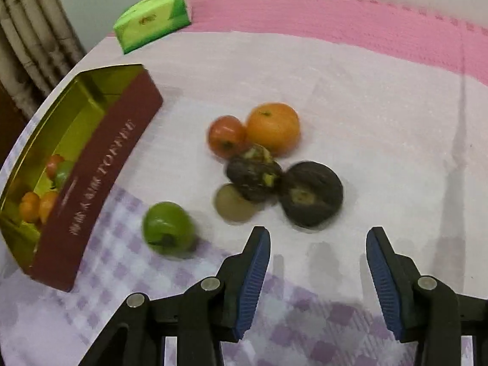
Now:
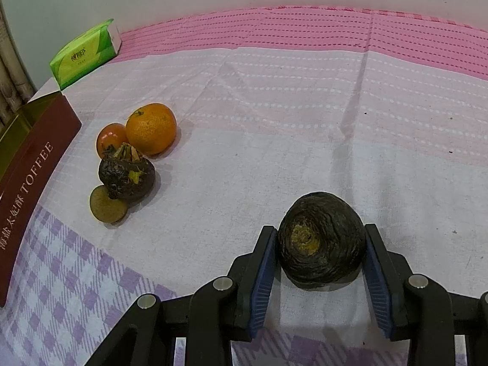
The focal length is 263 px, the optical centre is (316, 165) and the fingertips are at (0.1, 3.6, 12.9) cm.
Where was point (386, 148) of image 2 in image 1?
[484, 182]
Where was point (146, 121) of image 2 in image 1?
[274, 123]
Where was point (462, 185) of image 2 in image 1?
out of view
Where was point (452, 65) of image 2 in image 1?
out of view
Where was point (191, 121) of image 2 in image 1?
[309, 122]
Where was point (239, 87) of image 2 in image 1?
[352, 92]
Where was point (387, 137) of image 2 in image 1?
[485, 172]
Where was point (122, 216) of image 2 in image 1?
[249, 216]
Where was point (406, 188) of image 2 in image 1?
out of view
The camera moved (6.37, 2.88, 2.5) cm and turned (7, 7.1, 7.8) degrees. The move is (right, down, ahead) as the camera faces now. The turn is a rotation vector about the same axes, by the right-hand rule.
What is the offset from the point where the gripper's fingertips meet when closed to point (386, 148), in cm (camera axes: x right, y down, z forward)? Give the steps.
Same point in image 1: (484, 182)
Lens distortion: too large to triangulate
Depth by eye: about 16.2 cm
Right of the camera = (x - centre x) * depth / focal length = (386 - 316) * 16.2 / 263 = 4.3 cm
Down from the camera = (y - centre y) * depth / focal length = (148 - 165) * 16.2 / 263 = -1.0 cm
From the fingertips = (right, down, depth) - fingertips = (4.3, -1.0, 16.2) - (0.1, 3.6, 12.9) = (4.2, -4.6, 3.3) cm
Between the fingers? no
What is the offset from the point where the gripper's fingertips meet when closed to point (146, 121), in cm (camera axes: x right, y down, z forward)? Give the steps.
Same point in image 1: (274, 123)
Lens distortion: too large to triangulate
Depth by eye: about 15.1 cm
Right of the camera: about -11.7 cm
Down from the camera: about -3.0 cm
From the fingertips = (right, down, depth) - fingertips = (-11.7, -3.0, 15.1) - (0.1, 3.6, 12.9) = (-11.8, -6.6, 2.2) cm
Between the fingers? no
